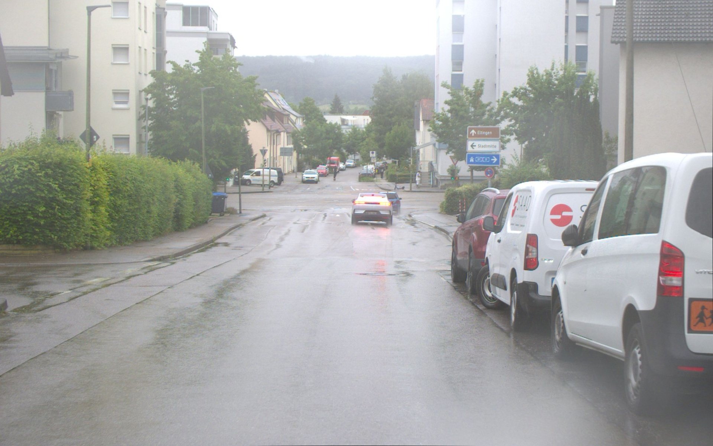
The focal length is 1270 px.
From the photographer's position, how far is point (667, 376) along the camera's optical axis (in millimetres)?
8524

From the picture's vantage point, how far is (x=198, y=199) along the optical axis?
4729 cm

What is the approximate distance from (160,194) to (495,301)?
22.8 metres

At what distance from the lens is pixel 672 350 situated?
27.9 ft

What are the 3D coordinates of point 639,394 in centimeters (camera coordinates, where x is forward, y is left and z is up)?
(913, -205, -125)

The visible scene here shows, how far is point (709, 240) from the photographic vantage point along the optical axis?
8.48 metres

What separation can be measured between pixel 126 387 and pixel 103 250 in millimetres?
22117

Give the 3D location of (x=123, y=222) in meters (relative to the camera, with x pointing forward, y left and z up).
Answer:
(34.47, 6.24, -0.10)

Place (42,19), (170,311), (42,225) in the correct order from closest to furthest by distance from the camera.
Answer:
1. (170,311)
2. (42,225)
3. (42,19)

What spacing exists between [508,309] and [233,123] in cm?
6205

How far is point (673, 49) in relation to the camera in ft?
157

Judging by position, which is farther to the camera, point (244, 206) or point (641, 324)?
point (244, 206)

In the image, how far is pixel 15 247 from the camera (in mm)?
29123

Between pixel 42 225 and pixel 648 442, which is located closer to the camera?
pixel 648 442

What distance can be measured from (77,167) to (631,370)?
75.9ft

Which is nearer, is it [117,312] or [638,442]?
[638,442]

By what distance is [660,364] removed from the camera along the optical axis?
8.63 meters

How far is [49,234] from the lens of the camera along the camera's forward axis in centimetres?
2947

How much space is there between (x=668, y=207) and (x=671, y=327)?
33.4 inches

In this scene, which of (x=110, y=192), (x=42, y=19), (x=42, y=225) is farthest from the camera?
(x=42, y=19)

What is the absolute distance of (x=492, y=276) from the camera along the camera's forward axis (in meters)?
17.8

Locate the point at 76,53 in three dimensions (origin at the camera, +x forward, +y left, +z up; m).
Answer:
(76.83, 16.76, 9.89)

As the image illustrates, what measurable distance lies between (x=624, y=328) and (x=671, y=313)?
1.12 m
